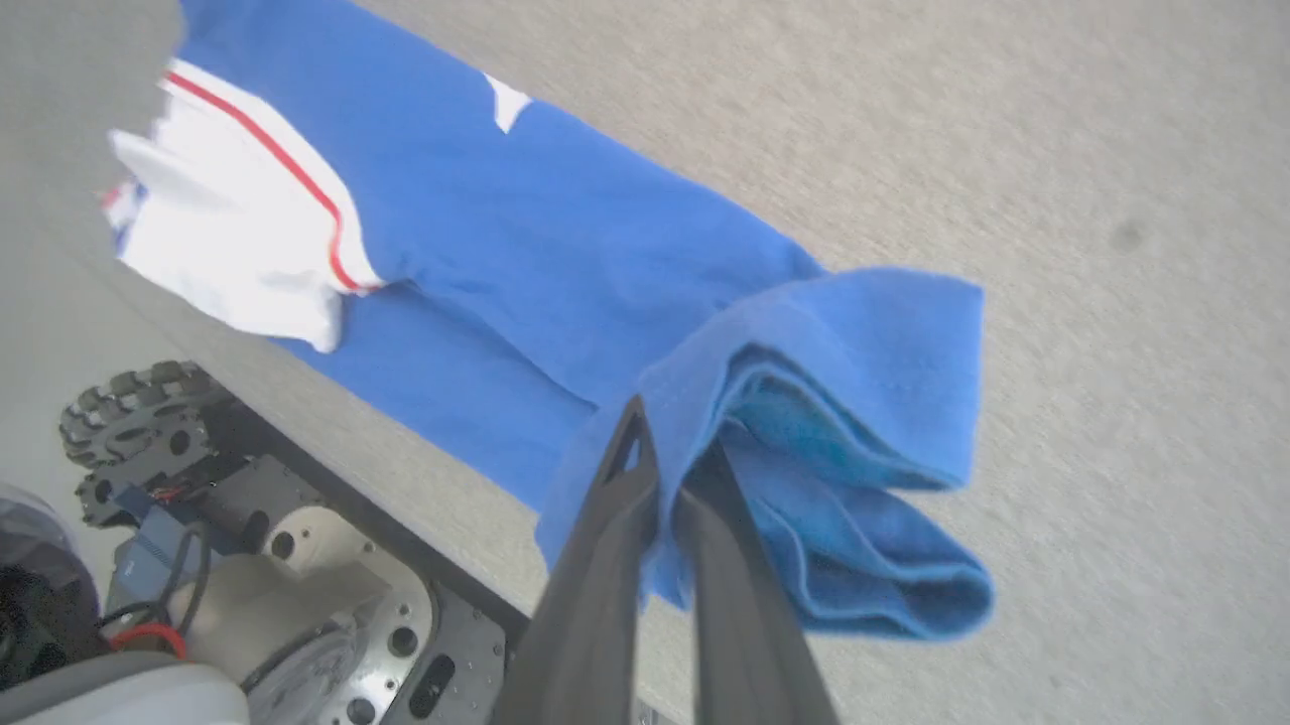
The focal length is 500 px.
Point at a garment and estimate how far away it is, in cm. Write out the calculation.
Location: (391, 187)
Endpoints: (500, 485), (647, 161)
Size in pixels = sqrt((647 - 500)^2 + (485 - 161)^2) = 356 px
Actual size ≈ 15.1 cm
Depth = focal length * actual size / size in pixels = 500 * 15.1 / 356 = 21.2 cm
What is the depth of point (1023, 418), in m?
0.186
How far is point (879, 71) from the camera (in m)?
0.204
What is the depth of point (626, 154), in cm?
20.0
